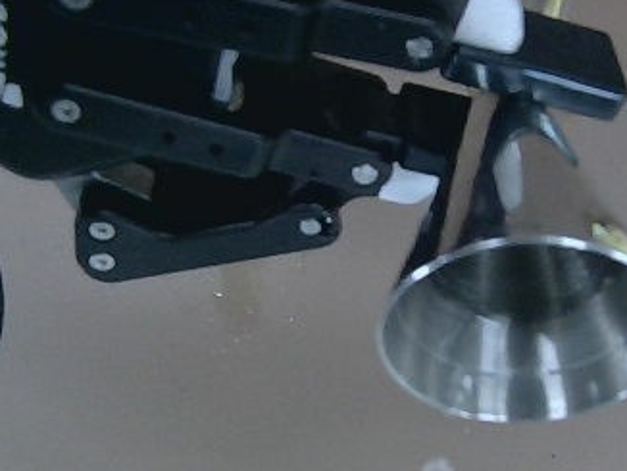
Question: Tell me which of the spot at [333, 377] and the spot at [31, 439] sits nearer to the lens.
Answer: spot at [333, 377]

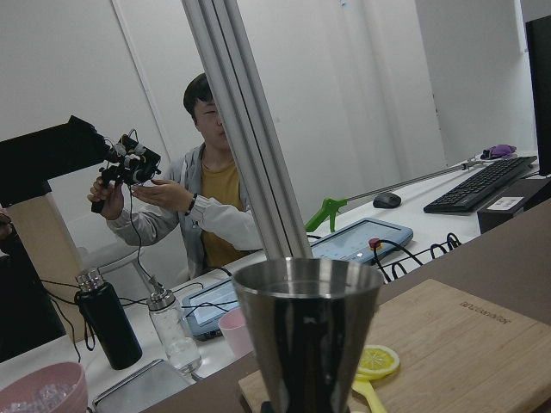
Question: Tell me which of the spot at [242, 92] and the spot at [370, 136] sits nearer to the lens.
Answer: spot at [242, 92]

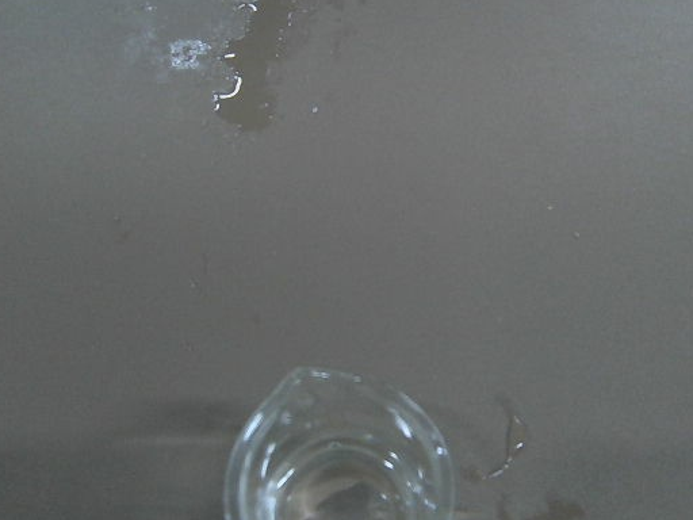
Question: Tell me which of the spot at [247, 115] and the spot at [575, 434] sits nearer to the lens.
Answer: spot at [575, 434]

